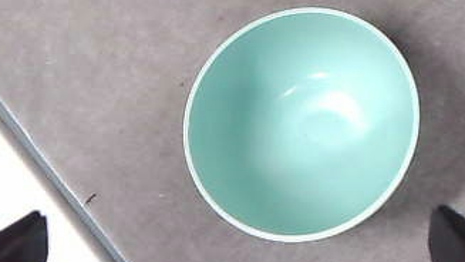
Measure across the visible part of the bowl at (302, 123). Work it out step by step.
Physical size ≈ 12.2 cm
Opposite edges: (182, 125), (420, 125)
Size in the image = 420 - 182 = 238 px
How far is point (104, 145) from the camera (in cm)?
41.5
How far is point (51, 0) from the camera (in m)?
0.474
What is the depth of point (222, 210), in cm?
31.1
